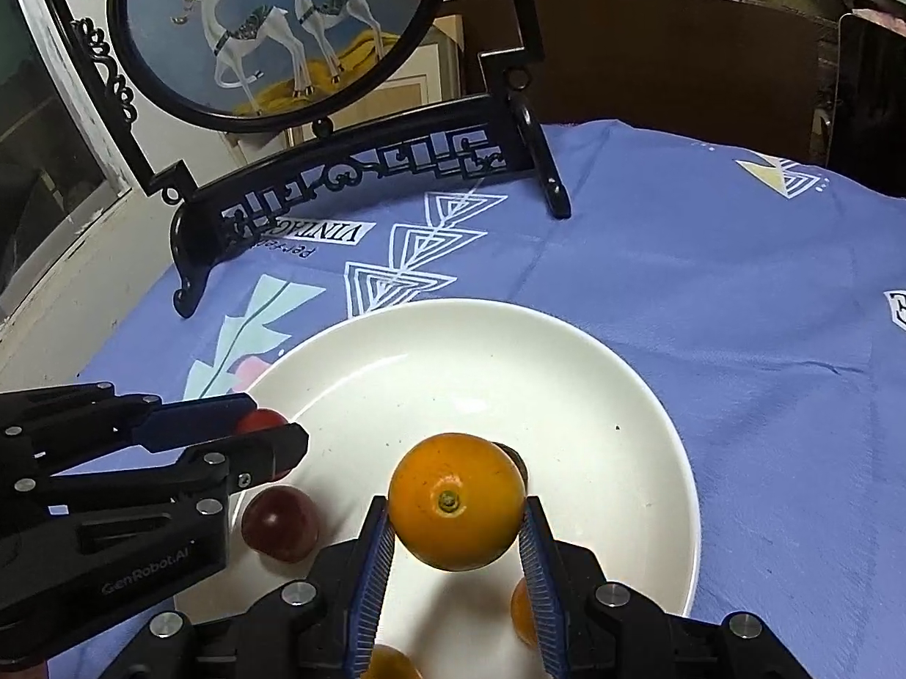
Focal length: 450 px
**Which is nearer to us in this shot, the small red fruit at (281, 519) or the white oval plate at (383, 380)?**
small red fruit

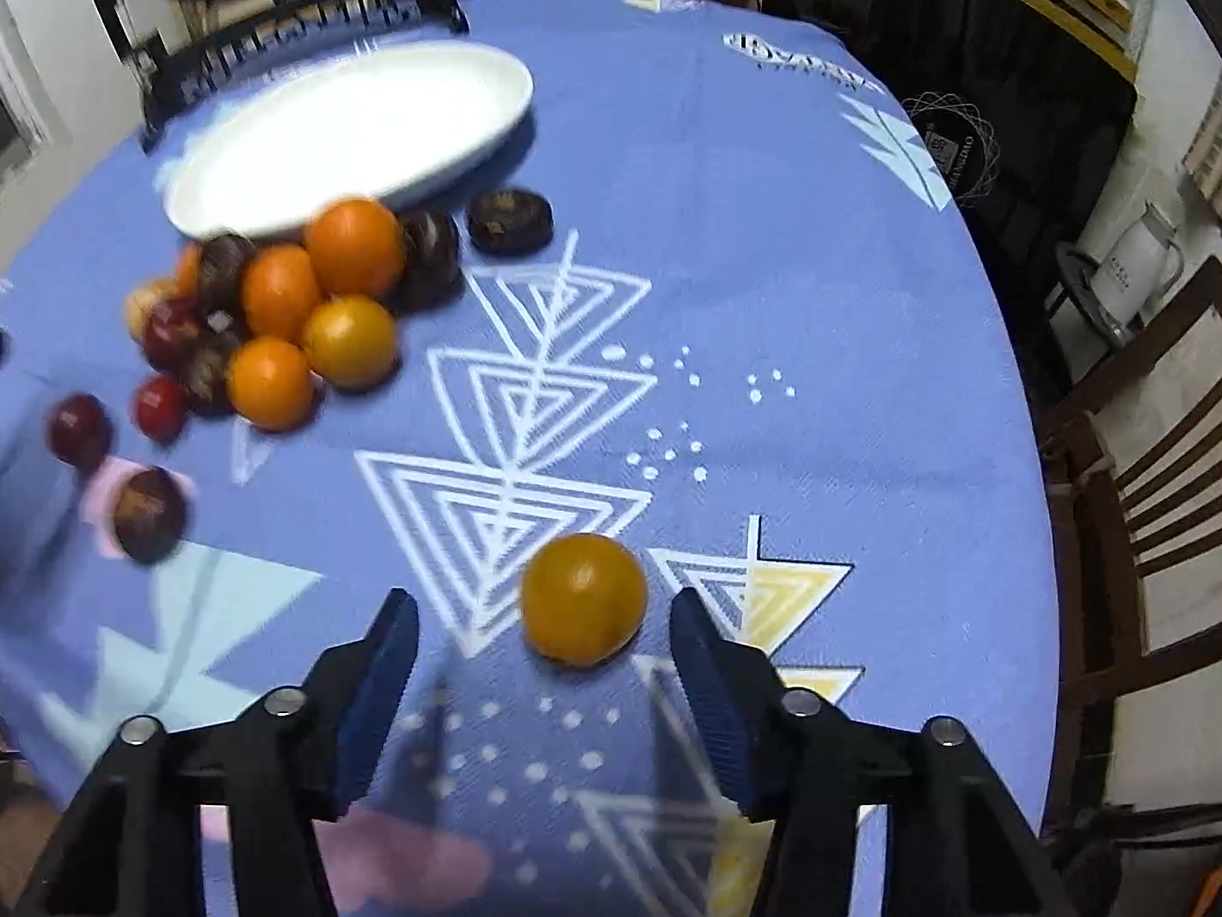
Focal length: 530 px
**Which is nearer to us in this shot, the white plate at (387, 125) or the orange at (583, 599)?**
orange

